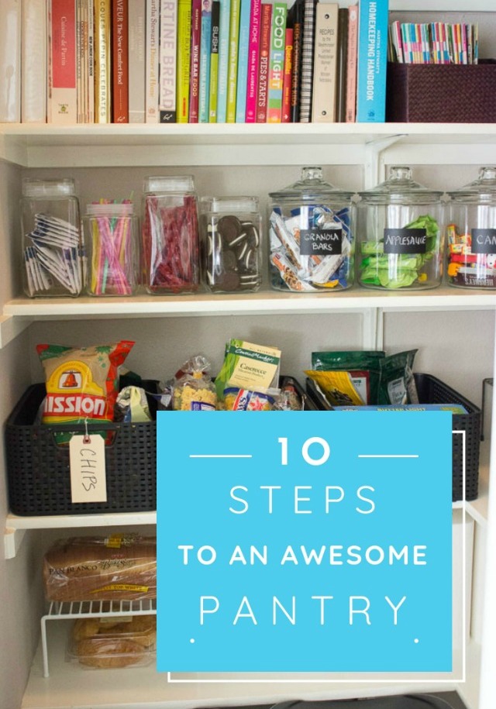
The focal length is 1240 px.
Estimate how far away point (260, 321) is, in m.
2.780
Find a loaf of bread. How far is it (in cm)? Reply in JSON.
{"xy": [101, 569], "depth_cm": 261.0}
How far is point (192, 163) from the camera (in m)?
2.691
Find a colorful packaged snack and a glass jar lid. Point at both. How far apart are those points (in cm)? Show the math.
Colorful packaged snack: pixel (81, 381), depth ~ 246.5 cm
Glass jar lid: pixel (311, 188), depth ~ 256.2 cm
Difference in the image plane ~ 60.9 cm
Depth difference = 256.2 - 246.5 = 9.7 cm
Distance = sqrt(difference in the image plane**2 + depth difference**2) = sqrt(60.9**2 + 9.7**2) = 61.7 cm
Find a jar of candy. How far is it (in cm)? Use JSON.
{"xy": [311, 235], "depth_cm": 251.1}
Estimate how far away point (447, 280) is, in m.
2.654
